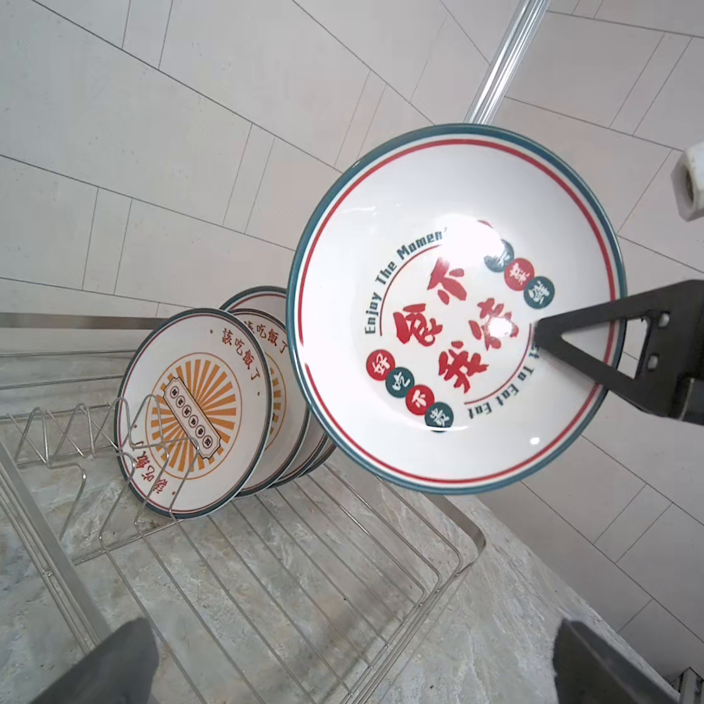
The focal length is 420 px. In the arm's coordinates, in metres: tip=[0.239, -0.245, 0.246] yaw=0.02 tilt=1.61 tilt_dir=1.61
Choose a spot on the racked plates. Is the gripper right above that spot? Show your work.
Racked plates: pixel (194, 412)
Where the gripper would land: below the picture
Error right in the picture ≈ -0.096 m
Error up in the picture ≈ 0.295 m
Picture right, in the arm's axes = (cos(yaw), sin(yaw)) = (cos(0.02), sin(0.02)) = (1.000, 0.020)
Picture up, in the arm's axes = (-sin(yaw), cos(yaw)) = (-0.020, 1.000)
Move = error right × picture right + error up × picture up = -0.096 × (1.000, 0.020) + 0.295 × (-0.020, 1.000) = (-0.102, 0.293) m
Goal = tip + move = (0.239, -0.245) + (-0.102, 0.293) = (0.137, 0.048) m
Length of the move = √((-0.102)² + 0.293²) = 0.310 m
Lined up (within 0.02 m)? 0.310 ≥ 0.02, so no
